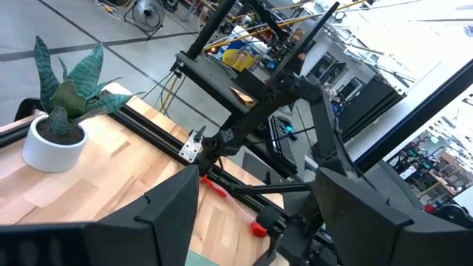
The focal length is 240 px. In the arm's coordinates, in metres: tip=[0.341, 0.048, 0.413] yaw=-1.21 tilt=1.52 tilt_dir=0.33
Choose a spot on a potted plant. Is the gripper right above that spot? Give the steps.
Potted plant: at (75, 100)
Spot straight below the gripper: below the image
Offset right in the image ~ -0.208 m
Offset up in the image ~ 0.286 m
Image right, in the arm's axes = (cos(yaw), sin(yaw)) = (cos(-1.21), sin(-1.21)) = (0.353, -0.936)
Image up, in the arm's axes = (-sin(yaw), cos(yaw)) = (0.936, 0.353)
Move = offset right * image right + offset up * image up = -0.208 * (0.353, -0.936) + 0.286 * (0.936, 0.353) = (0.194, 0.296) m
Target = tip + move = (0.341, 0.048) + (0.194, 0.296) = (0.535, 0.344) m
Length of the move = sqrt(0.194**2 + 0.296**2) = 0.354 m
Lined up (within 0.02 m)? 0.354 >= 0.02, so no
